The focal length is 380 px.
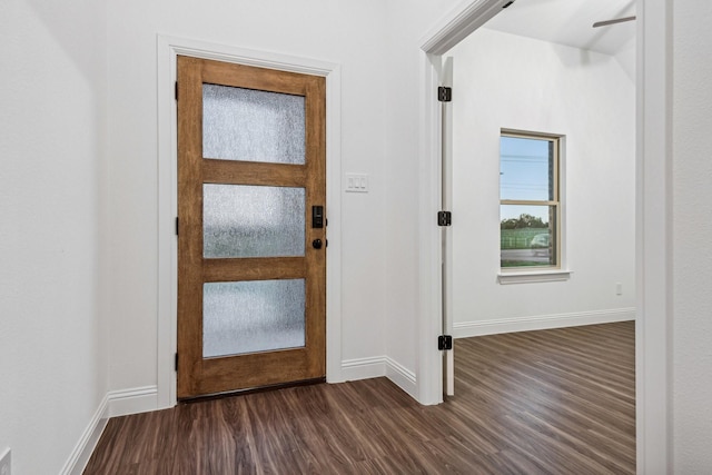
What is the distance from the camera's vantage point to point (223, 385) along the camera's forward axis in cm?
232

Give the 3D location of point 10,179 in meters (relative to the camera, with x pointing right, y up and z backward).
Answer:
(-0.98, 0.16, -1.07)

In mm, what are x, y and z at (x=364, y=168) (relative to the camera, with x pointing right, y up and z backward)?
(59, 487, -2674)

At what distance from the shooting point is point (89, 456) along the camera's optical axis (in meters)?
1.71

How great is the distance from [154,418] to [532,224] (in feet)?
12.6

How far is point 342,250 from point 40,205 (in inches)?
65.4

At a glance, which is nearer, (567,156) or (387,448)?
(387,448)

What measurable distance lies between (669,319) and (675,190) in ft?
1.17

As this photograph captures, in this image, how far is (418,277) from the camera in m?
2.29

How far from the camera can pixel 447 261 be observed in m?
2.30

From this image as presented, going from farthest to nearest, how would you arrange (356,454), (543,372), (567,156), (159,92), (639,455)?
(567,156) → (543,372) → (159,92) → (356,454) → (639,455)

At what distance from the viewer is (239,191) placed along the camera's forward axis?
2383 millimetres

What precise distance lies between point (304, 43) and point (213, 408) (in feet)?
7.72

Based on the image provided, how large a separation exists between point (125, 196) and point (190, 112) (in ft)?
2.02

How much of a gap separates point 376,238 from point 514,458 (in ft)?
5.00

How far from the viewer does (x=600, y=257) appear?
4.26 metres

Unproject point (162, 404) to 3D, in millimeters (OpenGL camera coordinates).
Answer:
(-1112, -962, -2182)

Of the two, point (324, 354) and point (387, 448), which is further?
point (324, 354)

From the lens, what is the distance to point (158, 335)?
2.19 meters

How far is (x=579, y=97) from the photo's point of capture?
413 cm

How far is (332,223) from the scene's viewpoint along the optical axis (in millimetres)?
2576

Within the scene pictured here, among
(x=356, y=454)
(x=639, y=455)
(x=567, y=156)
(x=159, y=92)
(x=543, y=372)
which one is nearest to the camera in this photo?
(x=639, y=455)

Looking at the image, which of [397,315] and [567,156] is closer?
[397,315]
